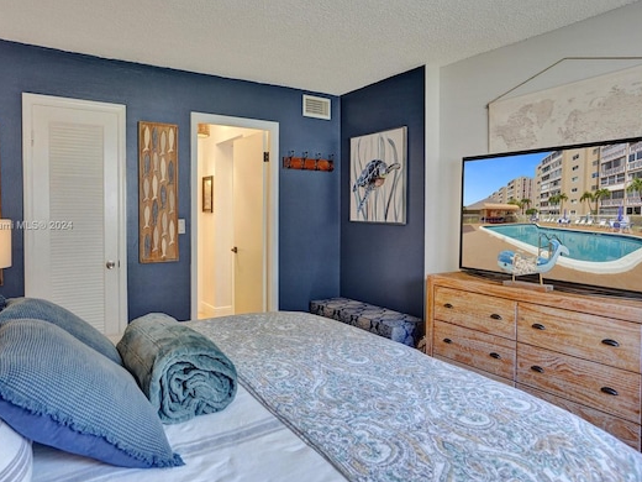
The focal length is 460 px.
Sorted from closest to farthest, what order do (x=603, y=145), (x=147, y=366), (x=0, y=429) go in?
(x=0, y=429)
(x=147, y=366)
(x=603, y=145)

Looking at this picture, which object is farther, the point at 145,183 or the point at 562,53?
the point at 145,183

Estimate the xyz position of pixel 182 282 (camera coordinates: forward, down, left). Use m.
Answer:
(3.88, 0.35, 1.19)

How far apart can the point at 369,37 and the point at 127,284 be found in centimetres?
262

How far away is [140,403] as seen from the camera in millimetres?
1131

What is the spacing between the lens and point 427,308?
3295 millimetres

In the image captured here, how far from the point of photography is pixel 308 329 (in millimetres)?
2263

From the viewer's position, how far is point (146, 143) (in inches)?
143

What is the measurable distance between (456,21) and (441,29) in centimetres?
14

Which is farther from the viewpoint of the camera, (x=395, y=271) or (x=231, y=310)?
(x=231, y=310)

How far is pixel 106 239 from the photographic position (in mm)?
3541

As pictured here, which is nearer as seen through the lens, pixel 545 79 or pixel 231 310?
pixel 545 79

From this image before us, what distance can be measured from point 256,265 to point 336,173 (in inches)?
48.8

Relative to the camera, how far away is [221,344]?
204 cm

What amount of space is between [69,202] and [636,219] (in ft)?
12.0

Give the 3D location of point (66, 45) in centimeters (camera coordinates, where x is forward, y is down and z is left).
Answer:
(316, -139, 181)

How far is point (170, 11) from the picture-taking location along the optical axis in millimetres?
2614

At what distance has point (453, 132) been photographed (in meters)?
3.57

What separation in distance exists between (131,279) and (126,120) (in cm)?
127

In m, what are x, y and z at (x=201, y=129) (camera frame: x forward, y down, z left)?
(5.39, -1.34, 1.43)

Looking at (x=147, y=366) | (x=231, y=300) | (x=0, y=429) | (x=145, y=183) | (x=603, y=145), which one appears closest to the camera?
(x=0, y=429)

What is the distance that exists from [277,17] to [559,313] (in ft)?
7.67

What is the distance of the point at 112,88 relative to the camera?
11.4 feet
